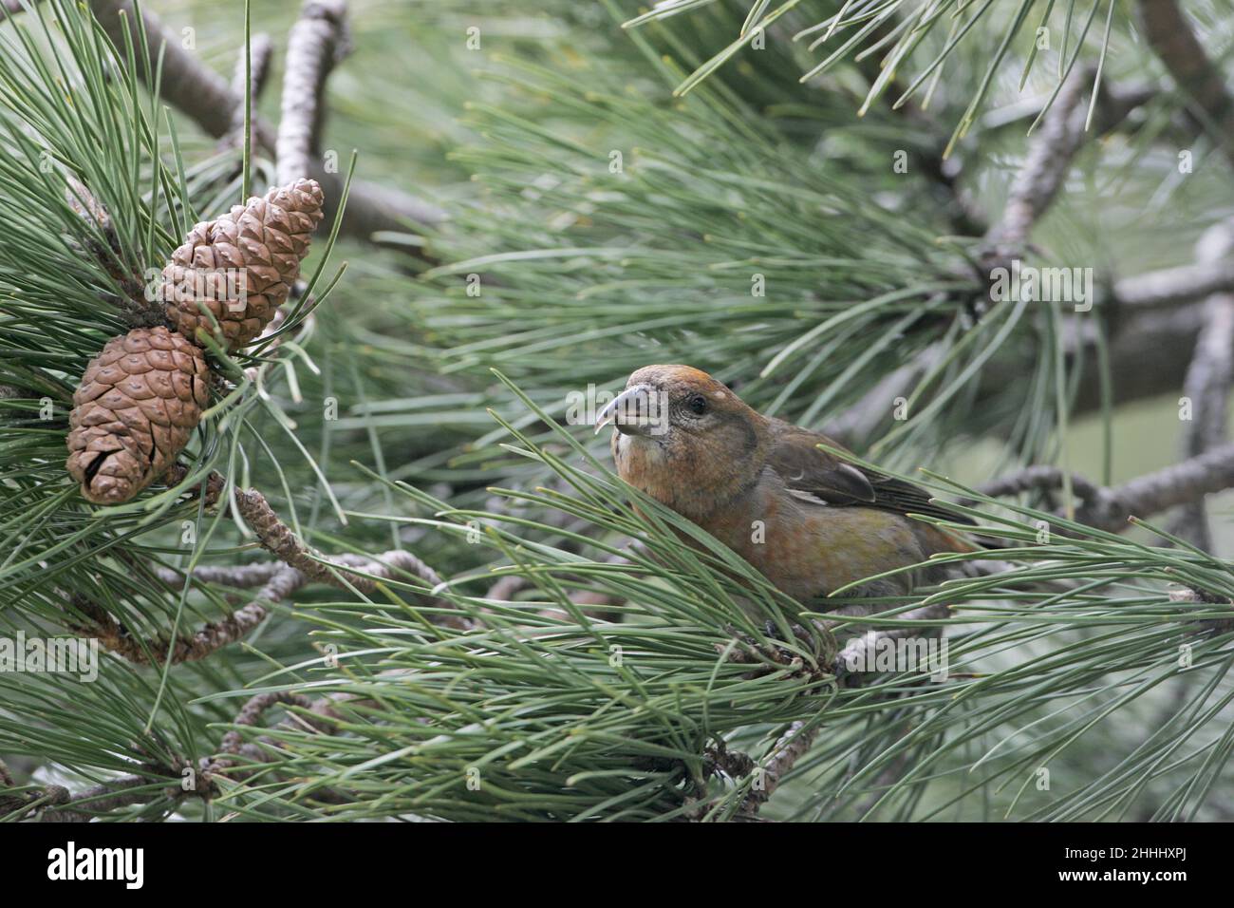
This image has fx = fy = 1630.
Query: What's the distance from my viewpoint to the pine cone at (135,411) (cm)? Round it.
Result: ~49 centimeters.
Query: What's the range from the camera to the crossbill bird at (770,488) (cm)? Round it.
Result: ~64 centimeters.
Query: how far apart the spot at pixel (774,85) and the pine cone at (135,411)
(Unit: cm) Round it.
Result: ~42 centimeters.
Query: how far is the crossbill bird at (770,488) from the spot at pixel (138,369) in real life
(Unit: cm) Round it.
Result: ~25 centimeters.
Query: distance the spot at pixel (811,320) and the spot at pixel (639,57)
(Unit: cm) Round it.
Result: ~21 centimeters.
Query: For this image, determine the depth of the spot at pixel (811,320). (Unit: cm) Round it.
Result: ~67 centimeters.
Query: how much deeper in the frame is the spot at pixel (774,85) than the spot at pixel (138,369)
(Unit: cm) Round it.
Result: ~31 centimeters.
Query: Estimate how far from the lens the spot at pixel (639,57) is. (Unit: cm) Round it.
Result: ~81 centimeters.
